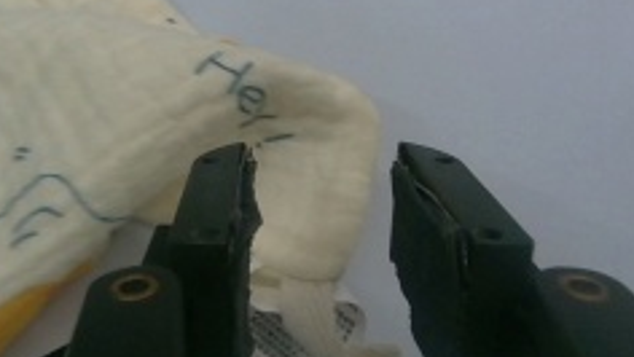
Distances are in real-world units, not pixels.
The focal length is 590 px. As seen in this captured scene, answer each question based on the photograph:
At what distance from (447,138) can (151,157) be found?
3.26 inches

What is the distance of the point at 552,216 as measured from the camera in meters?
0.16

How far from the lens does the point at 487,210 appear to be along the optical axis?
8.0 centimetres

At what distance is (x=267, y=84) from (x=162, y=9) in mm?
64

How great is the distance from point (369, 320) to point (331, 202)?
0.100ft

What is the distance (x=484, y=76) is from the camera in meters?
0.18

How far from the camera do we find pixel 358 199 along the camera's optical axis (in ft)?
0.42

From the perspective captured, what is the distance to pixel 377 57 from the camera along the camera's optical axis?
0.18m

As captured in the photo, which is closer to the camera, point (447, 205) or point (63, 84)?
point (447, 205)

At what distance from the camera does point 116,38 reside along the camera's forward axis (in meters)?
0.17

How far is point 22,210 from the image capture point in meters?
0.14

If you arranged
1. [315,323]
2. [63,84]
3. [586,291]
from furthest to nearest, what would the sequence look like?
[63,84], [315,323], [586,291]

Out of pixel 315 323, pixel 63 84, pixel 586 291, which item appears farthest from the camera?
pixel 63 84

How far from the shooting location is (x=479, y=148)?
0.17 metres

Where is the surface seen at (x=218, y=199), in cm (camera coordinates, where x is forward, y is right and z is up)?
(8.2, -1.4, -0.3)

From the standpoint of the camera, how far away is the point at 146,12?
0.18 meters

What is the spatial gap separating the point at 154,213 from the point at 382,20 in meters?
0.10

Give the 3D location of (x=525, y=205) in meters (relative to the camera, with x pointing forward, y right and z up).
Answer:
(0.161, 0.055, -0.007)

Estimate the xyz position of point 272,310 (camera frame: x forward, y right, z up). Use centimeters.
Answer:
(12.1, -0.9, -2.7)

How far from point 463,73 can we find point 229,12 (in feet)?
0.25

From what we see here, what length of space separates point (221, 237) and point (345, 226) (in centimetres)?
5.6

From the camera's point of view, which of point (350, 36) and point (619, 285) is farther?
point (350, 36)
